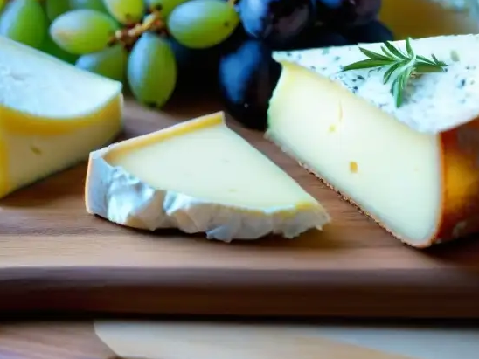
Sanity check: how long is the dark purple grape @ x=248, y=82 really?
2.6 cm
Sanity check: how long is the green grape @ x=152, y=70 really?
2.2 cm
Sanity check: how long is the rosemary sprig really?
2.9 cm
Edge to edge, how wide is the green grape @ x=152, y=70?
1.5 cm
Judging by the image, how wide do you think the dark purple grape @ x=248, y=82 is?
1.8 cm
